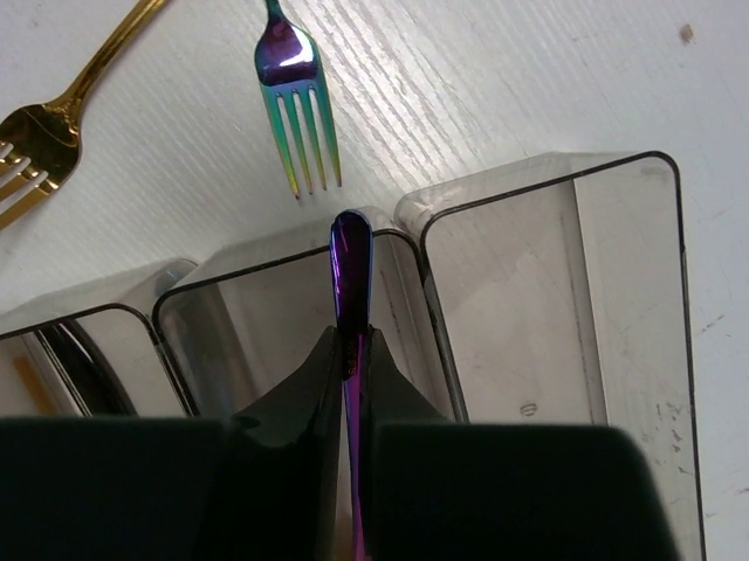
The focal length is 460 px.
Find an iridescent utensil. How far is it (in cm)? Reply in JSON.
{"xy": [287, 55], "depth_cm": 16.4}
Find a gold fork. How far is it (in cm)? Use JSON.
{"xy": [40, 134], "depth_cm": 16.4}
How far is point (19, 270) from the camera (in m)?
0.178
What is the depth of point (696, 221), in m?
0.199
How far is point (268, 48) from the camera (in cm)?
16.3
